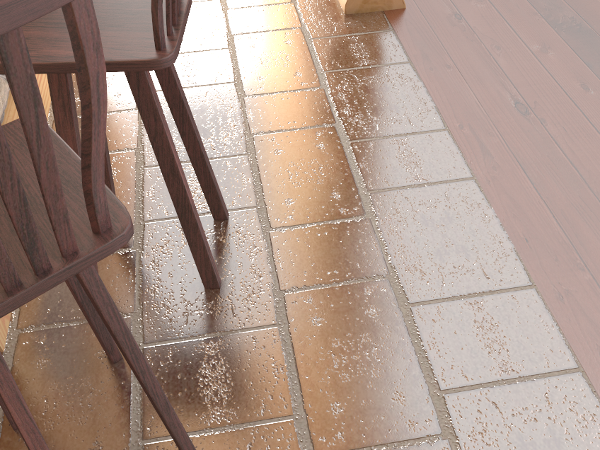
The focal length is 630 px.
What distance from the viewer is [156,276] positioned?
81.0 inches

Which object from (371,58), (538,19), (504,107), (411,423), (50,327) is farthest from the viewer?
(538,19)

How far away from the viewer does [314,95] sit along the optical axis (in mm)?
2745

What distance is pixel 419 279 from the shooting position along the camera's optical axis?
6.66 ft

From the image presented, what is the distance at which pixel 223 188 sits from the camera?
2341mm

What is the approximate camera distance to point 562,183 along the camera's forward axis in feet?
7.63

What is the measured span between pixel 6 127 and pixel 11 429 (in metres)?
0.91

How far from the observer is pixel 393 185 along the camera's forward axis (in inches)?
91.9

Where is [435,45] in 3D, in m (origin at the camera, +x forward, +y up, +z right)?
(3.01, 0.86, 0.65)

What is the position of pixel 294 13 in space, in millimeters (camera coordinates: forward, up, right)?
(3256, 1106, -28)

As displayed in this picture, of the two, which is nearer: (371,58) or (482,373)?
(482,373)

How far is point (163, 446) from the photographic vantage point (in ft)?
5.45

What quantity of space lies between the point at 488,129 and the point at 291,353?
131 centimetres

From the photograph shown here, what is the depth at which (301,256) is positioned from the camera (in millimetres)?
2104

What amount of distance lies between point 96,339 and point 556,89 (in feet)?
7.03

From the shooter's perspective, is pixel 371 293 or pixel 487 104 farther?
pixel 487 104

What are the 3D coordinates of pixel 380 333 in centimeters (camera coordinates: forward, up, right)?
(189, -32, 24)

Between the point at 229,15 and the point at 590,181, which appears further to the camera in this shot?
the point at 229,15

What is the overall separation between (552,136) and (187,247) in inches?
59.2

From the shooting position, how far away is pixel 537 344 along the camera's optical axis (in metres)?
1.86

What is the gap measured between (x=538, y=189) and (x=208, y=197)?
1.20 meters

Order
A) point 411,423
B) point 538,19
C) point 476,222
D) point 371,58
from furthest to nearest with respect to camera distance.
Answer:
point 538,19 → point 371,58 → point 476,222 → point 411,423

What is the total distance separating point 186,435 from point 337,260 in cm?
78
